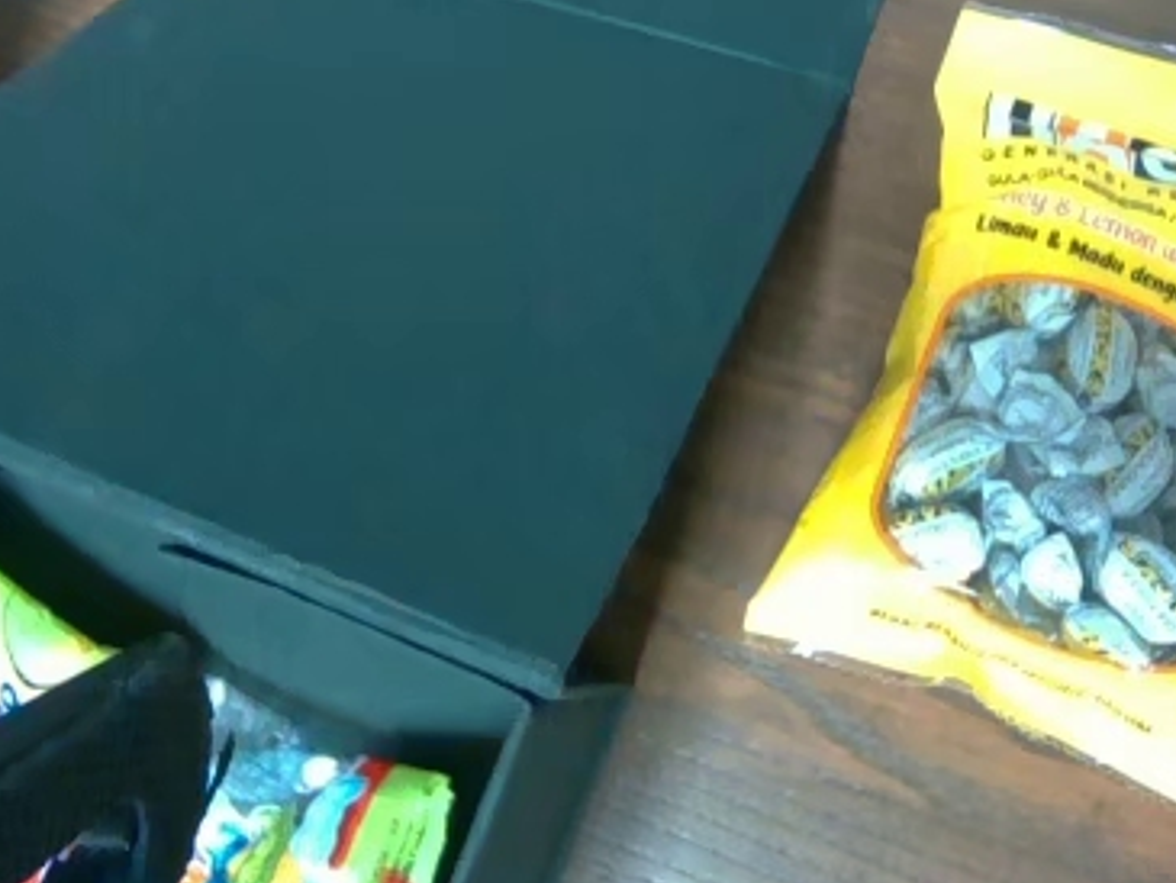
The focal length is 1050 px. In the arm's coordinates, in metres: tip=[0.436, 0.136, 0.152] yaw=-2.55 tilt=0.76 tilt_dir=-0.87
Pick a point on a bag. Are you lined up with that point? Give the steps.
Bag: at (1039, 549)
Going straight down, the gripper lands at: (771, 699)
Offset right in the picture ≈ 0.059 m
Offset up in the picture ≈ 0.032 m
Picture right, in the arm's axes = (cos(yaw), sin(yaw)) = (cos(-2.55), sin(-2.55)) = (-0.830, -0.558)
Picture up, in the arm's axes = (-sin(yaw), cos(yaw)) = (0.558, -0.830)
Move = offset right × picture right + offset up × picture up = 0.059 × (-0.830, -0.558) + 0.032 × (0.558, -0.830) = (-0.031, -0.059) m
New position = tip + move = (0.436, 0.136) + (-0.031, -0.059) = (0.405, 0.077) m
Distance to move = √((-0.031)² + (-0.059)²) = 0.067 m
Lined up (within 0.02 m)? 0.067 ≥ 0.02, so no
